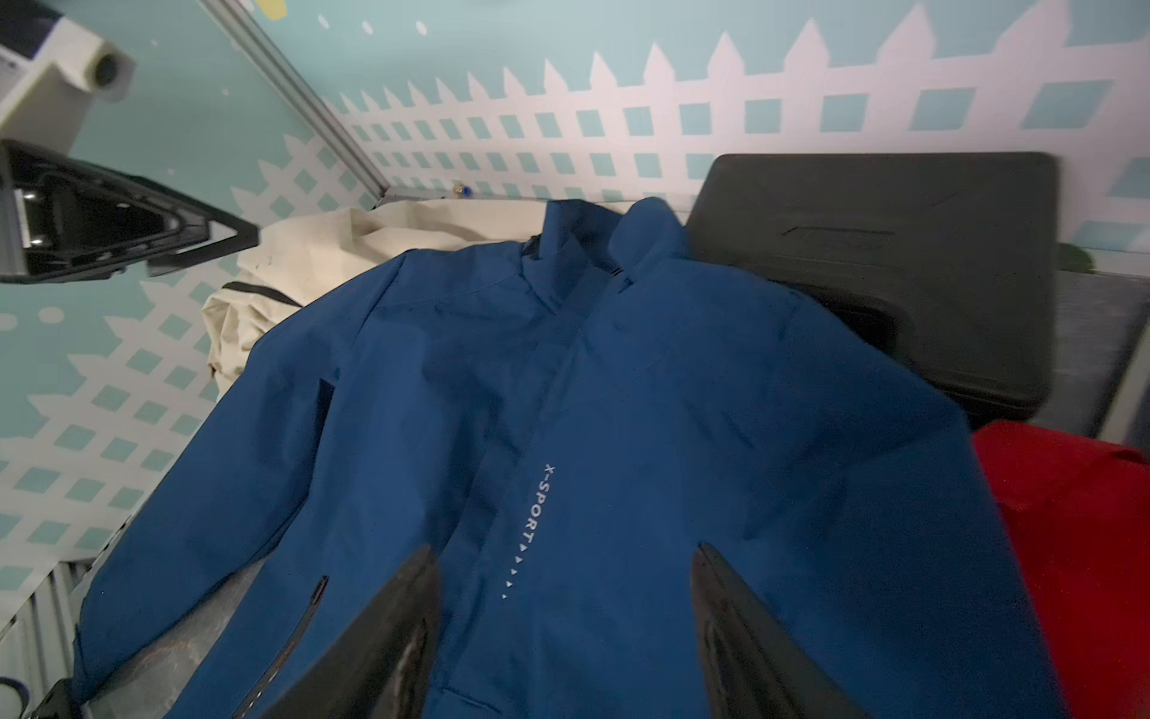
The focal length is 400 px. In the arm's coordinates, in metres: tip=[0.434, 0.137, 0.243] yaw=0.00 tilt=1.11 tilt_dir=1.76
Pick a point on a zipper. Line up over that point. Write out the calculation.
Zipper: pixel (273, 672)
Spot straight below the gripper: (675, 623)
Gap right in the picture ≈ -0.352 m
Gap up in the picture ≈ -0.030 m
Picture right, in the arm's axes = (cos(yaw), sin(yaw)) = (cos(0.00), sin(0.00)) = (1.000, 0.000)
Picture up, in the arm's axes = (-sin(yaw), cos(yaw)) = (0.000, 1.000)
Move = gap right × picture right + gap up × picture up = -0.352 × (1.000, 0.000) + (-0.030) × (0.000, 1.000) = (-0.352, -0.030) m
Goal = tip + move = (0.434, 0.137) + (-0.352, -0.030) = (0.082, 0.107) m
Length of the move = √((-0.352)² + (-0.030)²) = 0.353 m
Lined up before the move (within 0.02 m)? 0.353 ≥ 0.02, so no
